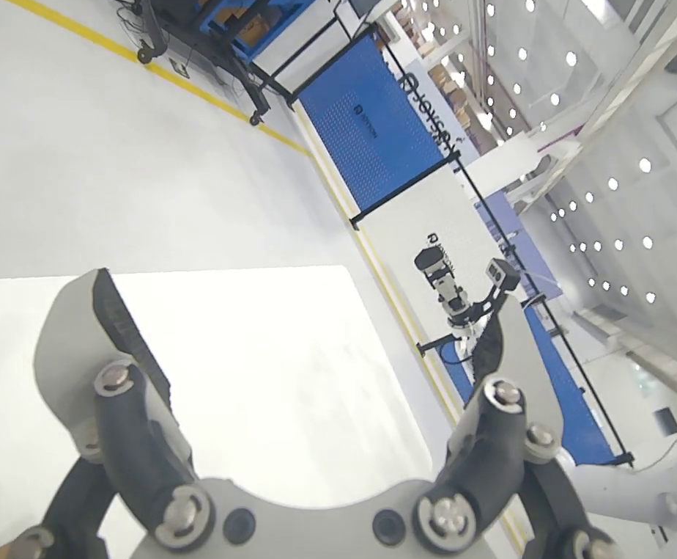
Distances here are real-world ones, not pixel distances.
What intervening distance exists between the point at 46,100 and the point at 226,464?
143.1 centimetres

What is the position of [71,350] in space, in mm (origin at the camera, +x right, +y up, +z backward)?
(-63, -17, -77)

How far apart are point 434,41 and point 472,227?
364.0 cm

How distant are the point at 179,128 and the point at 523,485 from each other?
6.786ft

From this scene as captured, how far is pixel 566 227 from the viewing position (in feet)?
20.373

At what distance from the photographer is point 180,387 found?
379 mm

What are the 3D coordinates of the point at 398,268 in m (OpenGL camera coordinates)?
(0.591, 0.111, -3.493)

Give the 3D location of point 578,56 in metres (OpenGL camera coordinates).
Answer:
(2.858, 2.650, -4.119)

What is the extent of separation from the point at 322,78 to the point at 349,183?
3.757 feet

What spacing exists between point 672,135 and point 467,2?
3.024 m

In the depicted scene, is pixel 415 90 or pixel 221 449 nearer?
pixel 221 449

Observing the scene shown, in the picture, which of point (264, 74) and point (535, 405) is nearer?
point (535, 405)

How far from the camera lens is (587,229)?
6.102 metres

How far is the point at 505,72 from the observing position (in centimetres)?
522.9

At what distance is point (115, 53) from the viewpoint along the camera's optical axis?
1577mm

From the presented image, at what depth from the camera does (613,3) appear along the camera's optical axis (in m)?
3.471

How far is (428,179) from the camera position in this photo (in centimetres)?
329.2

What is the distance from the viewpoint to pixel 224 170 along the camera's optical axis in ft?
6.422

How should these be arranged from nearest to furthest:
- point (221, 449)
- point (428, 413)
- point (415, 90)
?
point (221, 449) → point (428, 413) → point (415, 90)

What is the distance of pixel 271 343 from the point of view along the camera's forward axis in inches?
22.38

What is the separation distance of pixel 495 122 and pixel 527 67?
0.811 meters

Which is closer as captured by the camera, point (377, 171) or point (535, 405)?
point (535, 405)

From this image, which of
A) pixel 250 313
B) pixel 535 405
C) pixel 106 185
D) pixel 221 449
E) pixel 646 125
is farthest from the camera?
pixel 646 125
